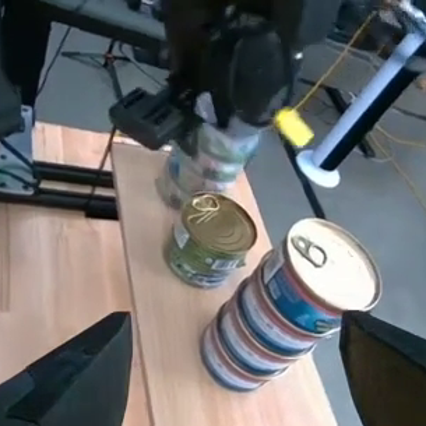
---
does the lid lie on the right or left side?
right
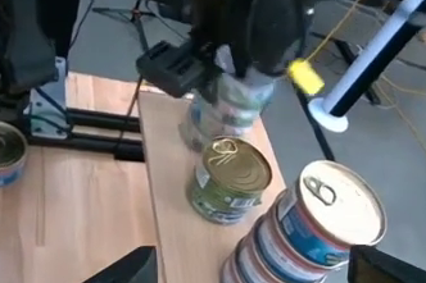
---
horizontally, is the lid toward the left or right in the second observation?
right
